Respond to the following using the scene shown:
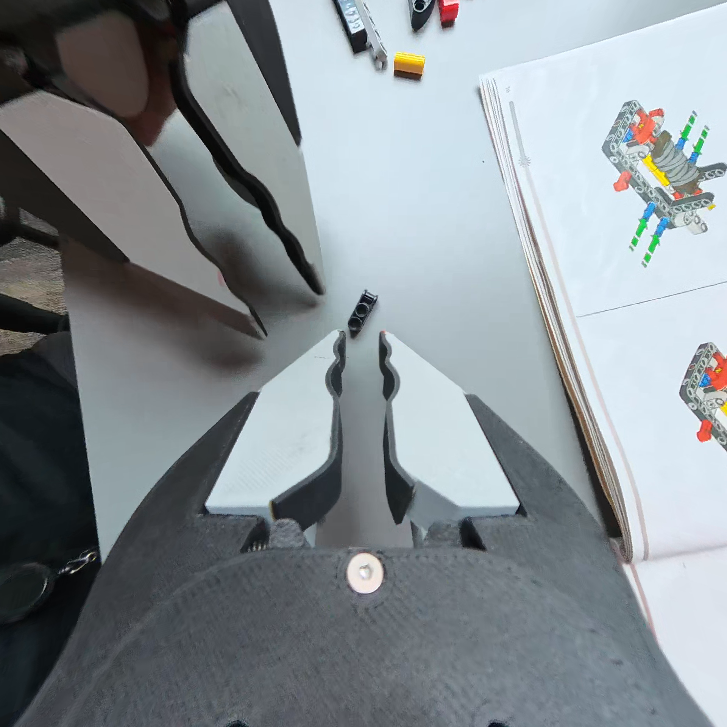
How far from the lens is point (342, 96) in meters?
0.171

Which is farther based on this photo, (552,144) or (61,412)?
(61,412)

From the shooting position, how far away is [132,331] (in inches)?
6.87

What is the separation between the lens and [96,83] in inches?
3.77

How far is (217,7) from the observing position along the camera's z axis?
88mm

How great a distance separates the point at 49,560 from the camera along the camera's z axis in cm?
20.5

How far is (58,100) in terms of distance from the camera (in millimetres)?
78

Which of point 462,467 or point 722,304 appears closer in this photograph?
point 462,467

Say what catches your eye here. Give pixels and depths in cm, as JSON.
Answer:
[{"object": "grey table", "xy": [413, 189], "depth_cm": 16.8}, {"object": "open instruction booklet", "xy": [613, 299], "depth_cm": 15.7}]

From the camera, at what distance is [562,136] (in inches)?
6.38

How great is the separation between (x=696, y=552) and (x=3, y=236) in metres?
0.451

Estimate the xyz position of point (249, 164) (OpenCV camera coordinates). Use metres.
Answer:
(-0.041, -0.071, 0.109)

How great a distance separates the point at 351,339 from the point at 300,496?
111 mm

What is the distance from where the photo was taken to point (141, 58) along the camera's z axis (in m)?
0.099

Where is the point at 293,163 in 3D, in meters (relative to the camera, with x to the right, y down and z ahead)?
(-0.027, -0.077, 0.118)

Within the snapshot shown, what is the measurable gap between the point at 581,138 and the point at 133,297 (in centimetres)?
26.1

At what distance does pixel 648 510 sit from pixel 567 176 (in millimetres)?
172

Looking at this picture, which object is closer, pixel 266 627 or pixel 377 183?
pixel 266 627
